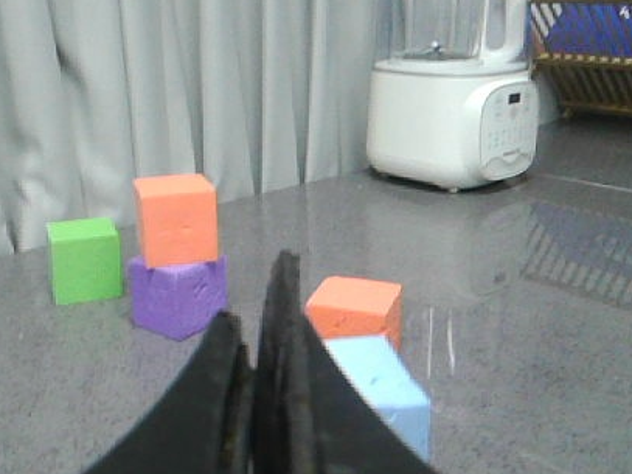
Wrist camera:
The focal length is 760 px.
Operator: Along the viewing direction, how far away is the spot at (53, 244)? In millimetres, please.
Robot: around 670 mm
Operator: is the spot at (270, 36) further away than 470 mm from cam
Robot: yep
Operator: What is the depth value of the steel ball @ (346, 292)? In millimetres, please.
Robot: I don't see the steel ball anywhere in the frame.
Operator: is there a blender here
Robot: yep
